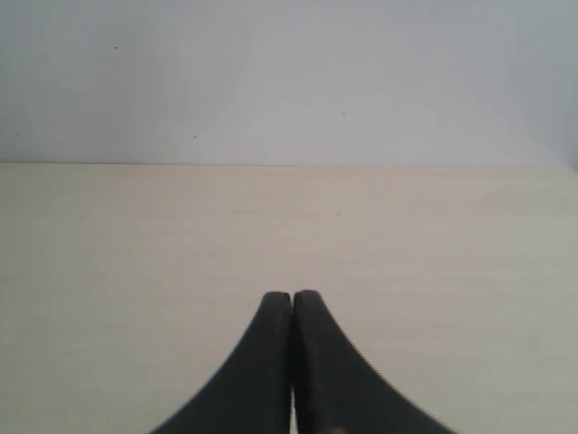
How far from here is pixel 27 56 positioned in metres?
0.62

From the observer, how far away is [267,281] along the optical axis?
445 mm

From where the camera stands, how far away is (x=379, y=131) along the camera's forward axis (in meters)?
0.66

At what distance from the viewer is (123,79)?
634 mm

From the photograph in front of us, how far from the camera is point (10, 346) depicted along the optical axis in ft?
1.20

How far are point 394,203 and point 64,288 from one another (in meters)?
0.37

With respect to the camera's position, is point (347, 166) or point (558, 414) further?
point (347, 166)

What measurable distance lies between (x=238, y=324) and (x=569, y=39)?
0.55 m

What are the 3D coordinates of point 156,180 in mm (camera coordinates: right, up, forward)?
(-177, 49, 644)

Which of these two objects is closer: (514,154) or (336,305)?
(336,305)

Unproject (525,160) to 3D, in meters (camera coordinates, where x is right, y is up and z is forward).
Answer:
(0.332, 0.079, 0.687)

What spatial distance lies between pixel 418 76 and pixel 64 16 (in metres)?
0.46

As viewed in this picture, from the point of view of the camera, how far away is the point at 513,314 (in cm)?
41.2

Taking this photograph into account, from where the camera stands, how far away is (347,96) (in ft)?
2.10

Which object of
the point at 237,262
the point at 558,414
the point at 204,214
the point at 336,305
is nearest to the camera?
the point at 558,414

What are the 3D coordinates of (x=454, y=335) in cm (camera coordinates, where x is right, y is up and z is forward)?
(12.9, -9.2, 38.8)

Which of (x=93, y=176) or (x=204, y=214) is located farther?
(x=93, y=176)

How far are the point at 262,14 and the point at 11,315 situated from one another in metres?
0.43

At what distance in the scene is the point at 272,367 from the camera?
0.275ft

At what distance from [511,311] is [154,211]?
384mm

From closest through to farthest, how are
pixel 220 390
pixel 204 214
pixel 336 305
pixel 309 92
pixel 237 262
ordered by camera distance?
pixel 220 390, pixel 336 305, pixel 237 262, pixel 204 214, pixel 309 92

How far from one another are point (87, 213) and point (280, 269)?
9.75 inches

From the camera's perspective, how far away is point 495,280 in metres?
0.45
